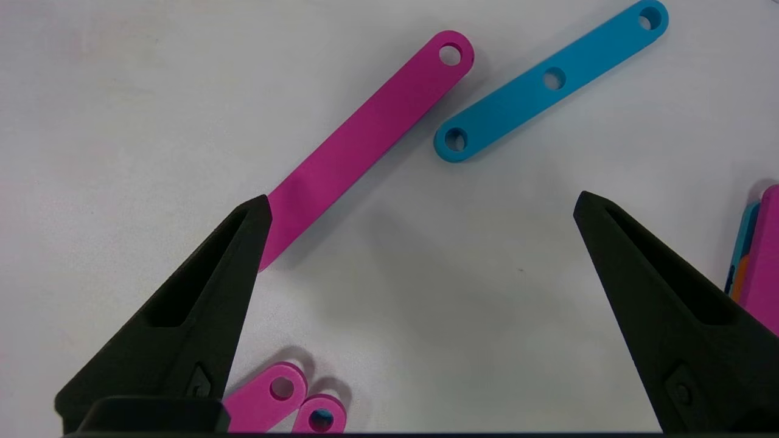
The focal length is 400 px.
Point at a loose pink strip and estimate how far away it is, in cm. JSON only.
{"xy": [371, 140], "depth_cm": 16.1}
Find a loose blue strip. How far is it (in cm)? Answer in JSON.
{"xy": [551, 79], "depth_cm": 17.5}
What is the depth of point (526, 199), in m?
0.177
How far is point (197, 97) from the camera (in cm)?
16.8
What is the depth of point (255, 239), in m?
0.113
